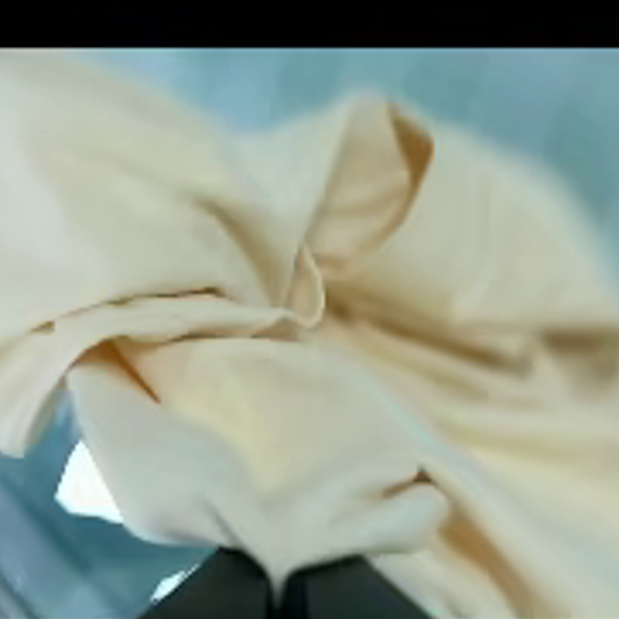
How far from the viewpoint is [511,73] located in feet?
1.221

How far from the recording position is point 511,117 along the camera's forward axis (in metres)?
0.372

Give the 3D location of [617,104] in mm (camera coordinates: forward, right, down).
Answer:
(349, 130, -86)

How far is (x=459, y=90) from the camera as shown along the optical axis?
0.384m

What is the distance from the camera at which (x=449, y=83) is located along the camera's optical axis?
387 millimetres

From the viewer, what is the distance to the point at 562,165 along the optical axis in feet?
1.182

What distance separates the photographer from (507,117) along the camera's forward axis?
37.3 cm

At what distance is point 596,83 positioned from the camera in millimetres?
353

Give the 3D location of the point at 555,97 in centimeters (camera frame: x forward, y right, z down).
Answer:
(36.2, 10.8, -9.3)

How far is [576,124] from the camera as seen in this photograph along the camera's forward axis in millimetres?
358

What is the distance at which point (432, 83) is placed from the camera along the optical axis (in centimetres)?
39.1
